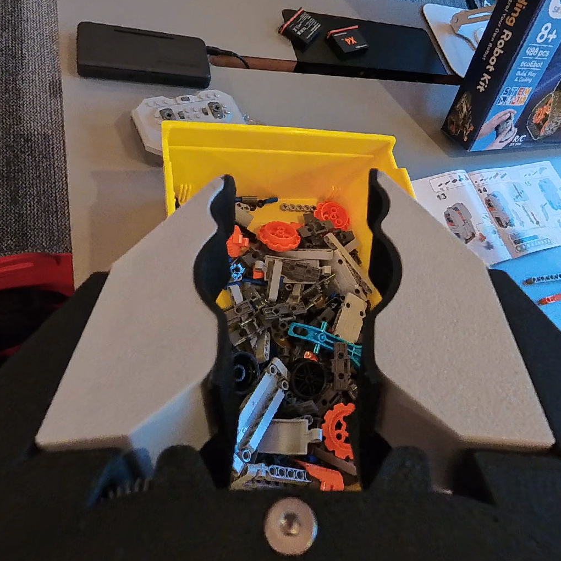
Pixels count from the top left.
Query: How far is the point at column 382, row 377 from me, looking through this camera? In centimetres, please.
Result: approx. 7 cm
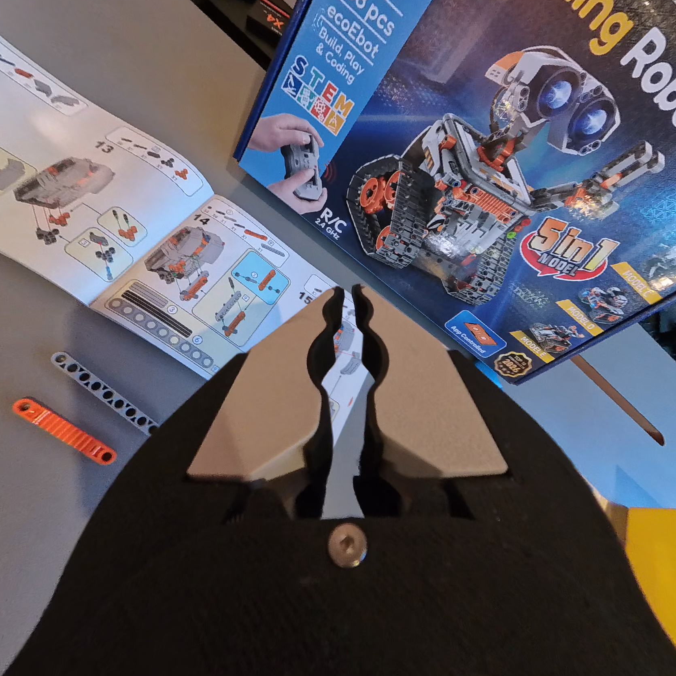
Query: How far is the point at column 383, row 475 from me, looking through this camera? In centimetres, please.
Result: approx. 8 cm
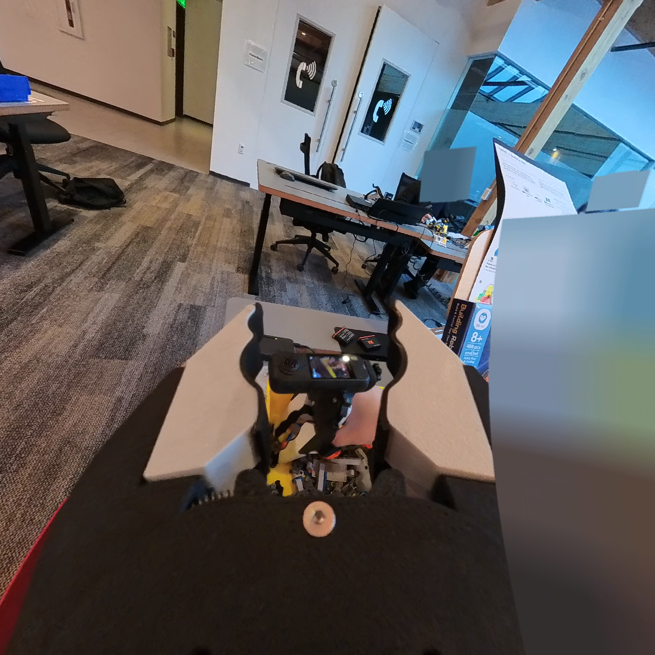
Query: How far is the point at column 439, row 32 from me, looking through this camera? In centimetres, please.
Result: approx. 351 cm
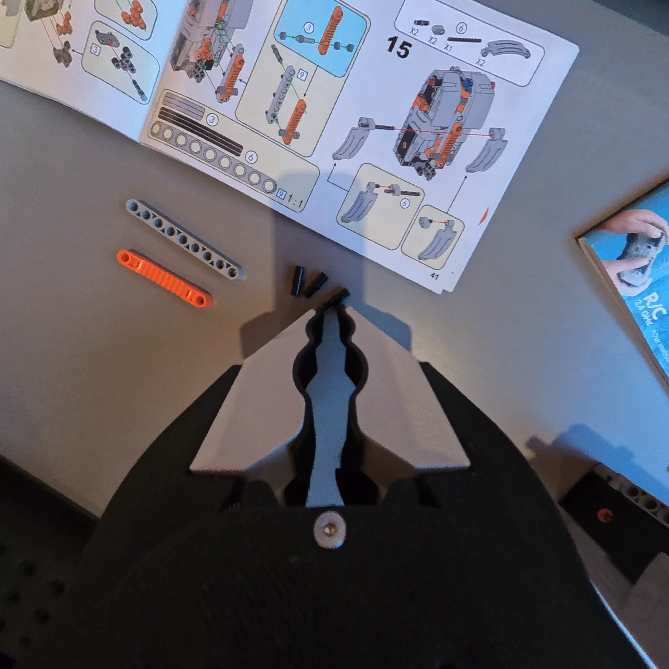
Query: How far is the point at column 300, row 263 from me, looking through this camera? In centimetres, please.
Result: approx. 15 cm
